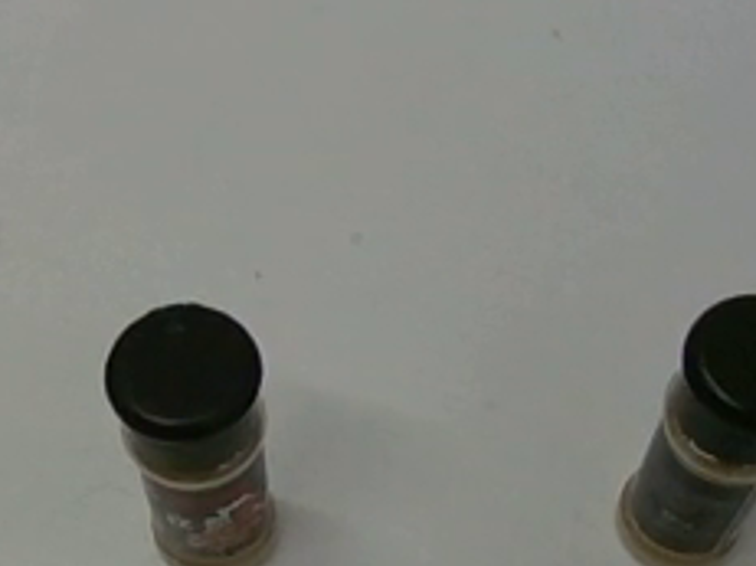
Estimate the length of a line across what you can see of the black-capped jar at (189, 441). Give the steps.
True size ≈ 3.6 cm
Edges: (130, 446), (263, 437)
Size in the image = √((263 − 130)² + (446 − 437)²) = 133 px
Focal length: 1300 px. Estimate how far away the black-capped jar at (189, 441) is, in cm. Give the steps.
Depth = focal length × true size ÷ size in the image = 1300 × 3.6 ÷ 133 = 35.2 cm
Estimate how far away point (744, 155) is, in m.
0.492
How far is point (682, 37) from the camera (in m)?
0.519
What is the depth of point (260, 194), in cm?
48.4
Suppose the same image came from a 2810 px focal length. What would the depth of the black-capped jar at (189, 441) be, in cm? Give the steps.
Depth = focal length × true size ÷ size in the image = 2810 × 3.6 ÷ 133 = 76.1 cm
